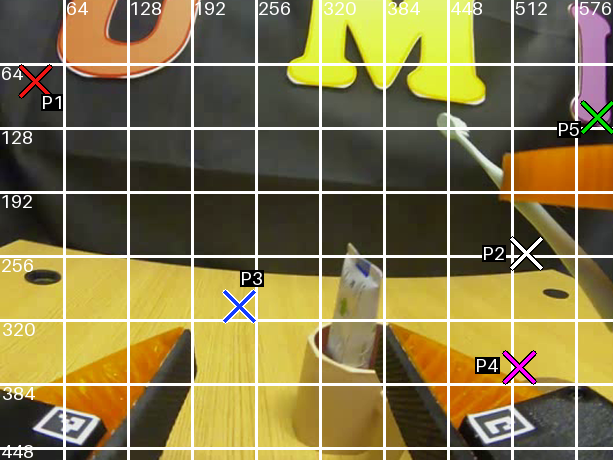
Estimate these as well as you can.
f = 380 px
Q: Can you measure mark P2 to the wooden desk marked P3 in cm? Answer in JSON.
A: {"value_cm": 57.1}
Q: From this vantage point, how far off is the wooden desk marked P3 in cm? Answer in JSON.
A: {"value_cm": 45.1}
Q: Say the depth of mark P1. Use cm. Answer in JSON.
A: {"value_cm": 45.7}
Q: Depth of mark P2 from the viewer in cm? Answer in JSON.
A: {"value_cm": 66.1}
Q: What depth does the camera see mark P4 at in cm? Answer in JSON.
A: {"value_cm": 32.8}
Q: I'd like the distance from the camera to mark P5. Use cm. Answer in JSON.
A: {"value_cm": 55.3}
